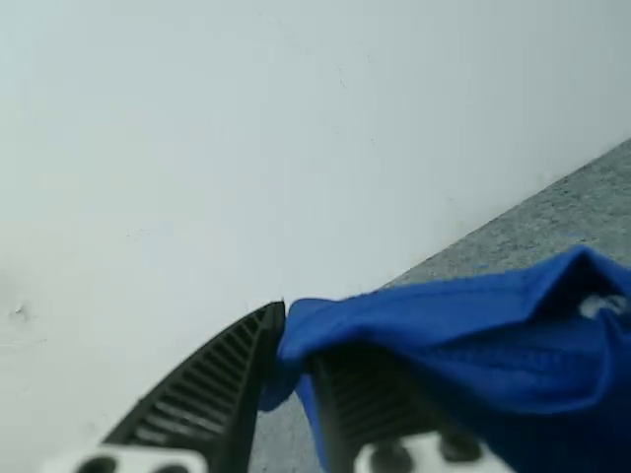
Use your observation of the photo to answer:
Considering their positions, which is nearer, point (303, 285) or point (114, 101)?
point (114, 101)

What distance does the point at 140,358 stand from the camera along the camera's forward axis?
47.8cm

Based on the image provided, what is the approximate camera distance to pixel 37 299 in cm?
44.1

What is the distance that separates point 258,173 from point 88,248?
0.582ft

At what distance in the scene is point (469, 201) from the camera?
16.12 inches

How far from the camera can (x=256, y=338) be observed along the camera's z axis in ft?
0.37

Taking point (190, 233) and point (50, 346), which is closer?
point (190, 233)

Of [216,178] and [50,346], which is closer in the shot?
[216,178]

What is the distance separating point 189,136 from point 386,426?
34.3 centimetres

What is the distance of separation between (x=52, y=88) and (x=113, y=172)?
0.260 feet

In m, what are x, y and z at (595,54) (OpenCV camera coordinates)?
(0.230, -0.150, 0.364)

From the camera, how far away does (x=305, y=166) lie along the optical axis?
39.3 centimetres

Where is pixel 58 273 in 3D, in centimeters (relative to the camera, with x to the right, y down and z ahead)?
(-24.4, 3.4, 42.8)

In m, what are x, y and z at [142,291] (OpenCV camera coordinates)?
(-0.169, 0.053, 0.440)

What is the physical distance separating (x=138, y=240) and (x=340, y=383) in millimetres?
362

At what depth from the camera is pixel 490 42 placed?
1.186 feet

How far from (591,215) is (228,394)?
0.35m

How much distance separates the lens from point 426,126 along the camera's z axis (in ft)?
1.26

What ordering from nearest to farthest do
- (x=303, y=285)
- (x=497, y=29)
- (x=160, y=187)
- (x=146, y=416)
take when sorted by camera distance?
(x=146, y=416), (x=497, y=29), (x=160, y=187), (x=303, y=285)

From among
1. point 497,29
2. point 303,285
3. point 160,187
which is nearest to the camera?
point 497,29

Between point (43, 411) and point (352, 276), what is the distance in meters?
0.39

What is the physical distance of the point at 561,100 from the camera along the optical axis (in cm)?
37.8

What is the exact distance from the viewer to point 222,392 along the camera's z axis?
3.70 inches
